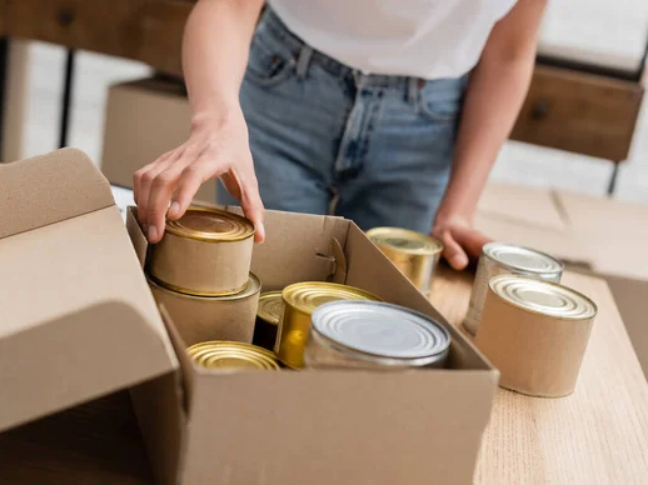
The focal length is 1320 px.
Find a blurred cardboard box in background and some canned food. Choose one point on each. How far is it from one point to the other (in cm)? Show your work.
Blurred cardboard box in background: pixel (145, 128), depth ~ 279.5 cm
Canned food: pixel (374, 336), depth ~ 106.9 cm
Offset across the image ~ 48.0 cm
Depth offset = 279.5 - 106.9 = 172.6 cm
Distance = sqrt(offset across the image**2 + depth offset**2) = sqrt(48.0**2 + 172.6**2) = 179.2 cm
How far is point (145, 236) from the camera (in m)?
1.169
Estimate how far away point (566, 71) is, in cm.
261.2
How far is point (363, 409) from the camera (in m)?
1.026
